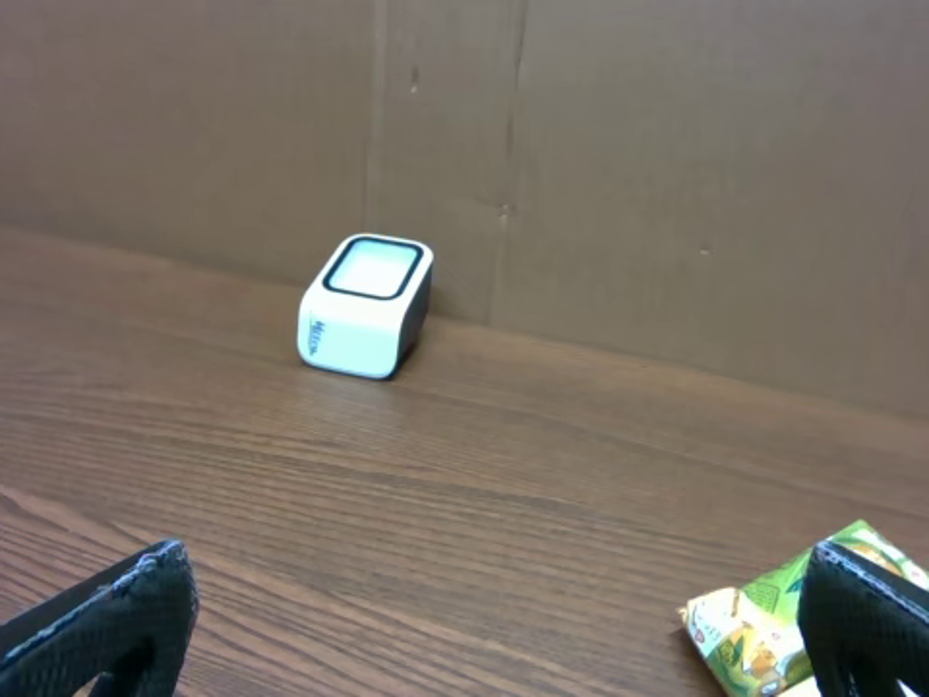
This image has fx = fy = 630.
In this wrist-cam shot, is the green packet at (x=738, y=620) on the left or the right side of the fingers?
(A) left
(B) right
(B) right
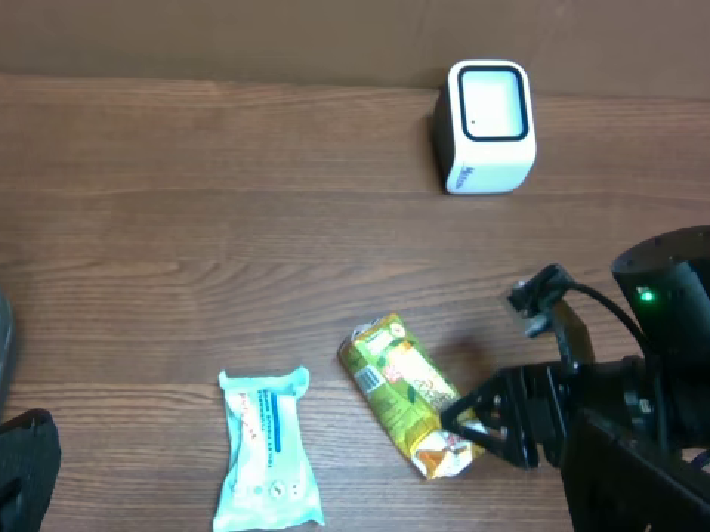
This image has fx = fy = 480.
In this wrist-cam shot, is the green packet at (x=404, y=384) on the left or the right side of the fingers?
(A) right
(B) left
(A) right
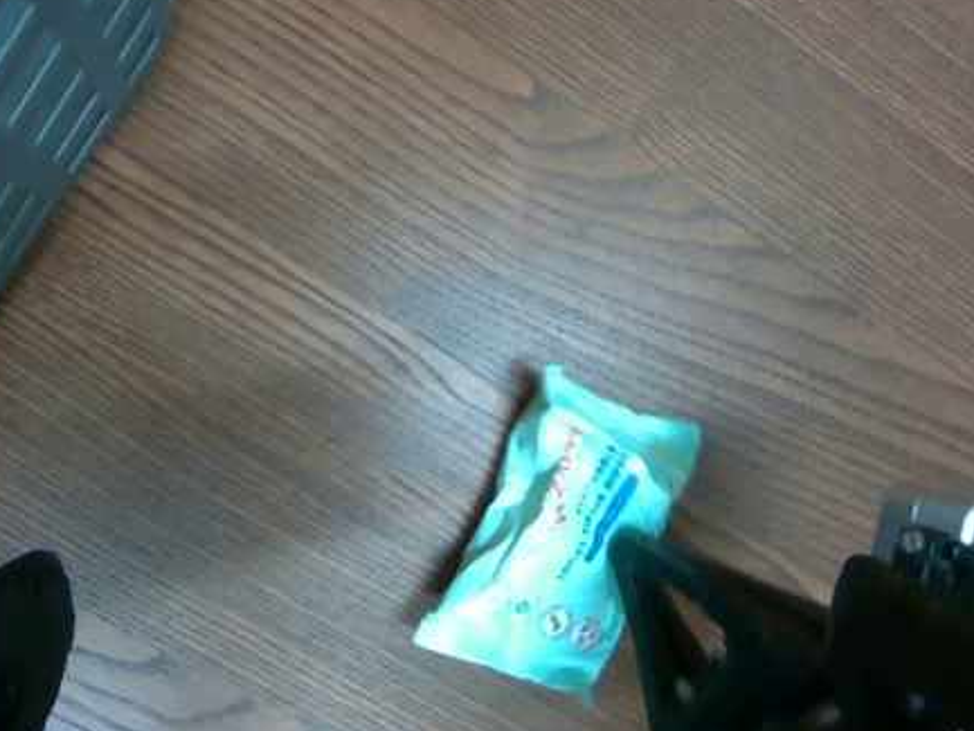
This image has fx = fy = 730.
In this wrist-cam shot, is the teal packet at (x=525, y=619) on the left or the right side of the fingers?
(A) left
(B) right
(B) right
